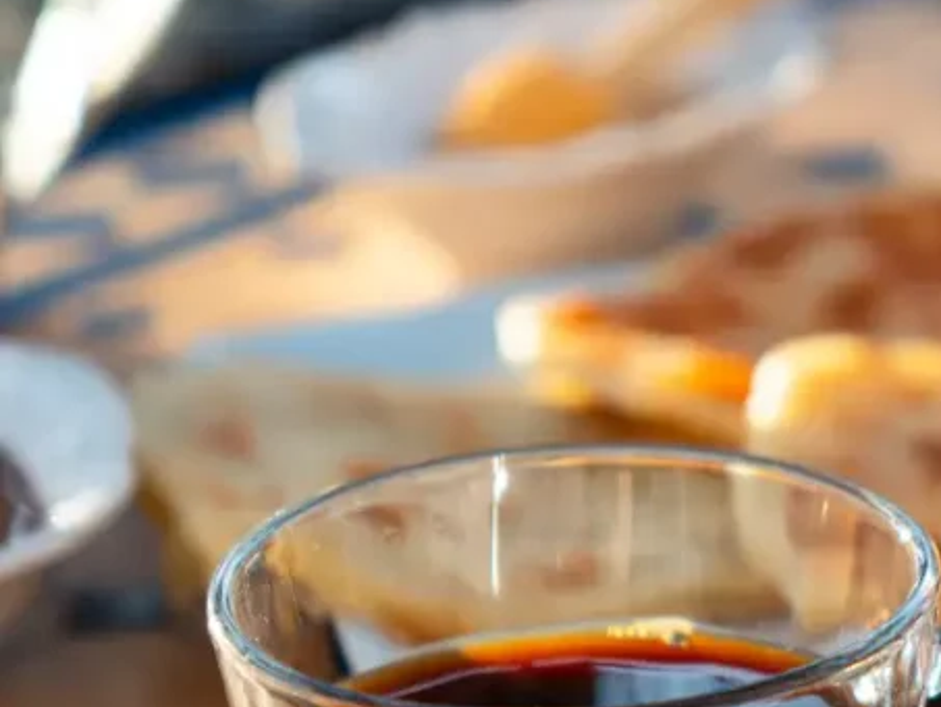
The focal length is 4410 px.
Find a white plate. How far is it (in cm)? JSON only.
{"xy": [476, 358], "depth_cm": 76.7}
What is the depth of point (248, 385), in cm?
72.6
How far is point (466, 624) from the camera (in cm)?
58.0
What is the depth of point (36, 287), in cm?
85.8
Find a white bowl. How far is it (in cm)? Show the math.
Position in the image: (528, 186)
Edges: (260, 138), (809, 92)
Span in the image = √((809 - 260)² + (138 - 92)²) = 551 px
Actual span ≈ 10.8 cm
Depth = focal length × actual span / span in the image = 4410 × 10.8 / 551 = 86.4 cm
